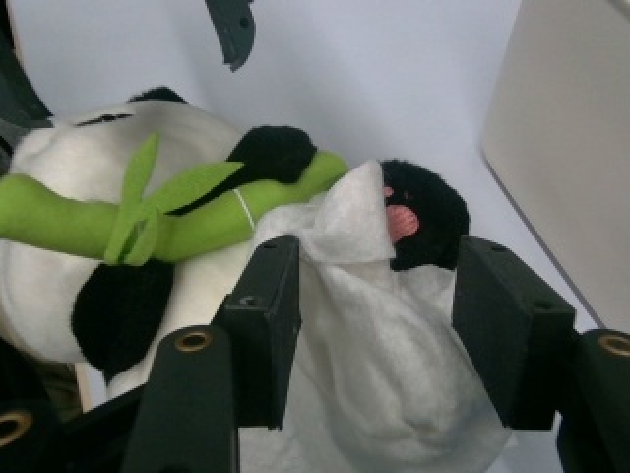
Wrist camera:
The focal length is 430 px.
The crumpled white wipe at (382,326) has a depth from the camera of 9.5 centimetres.
Pixel (132,276) has a depth from the camera of 13.9 centimetres.
Pixel (67,32) has a depth from the camera of 39.7 centimetres.
Pixel (75,152) has a depth from the camera of 16.9 centimetres.
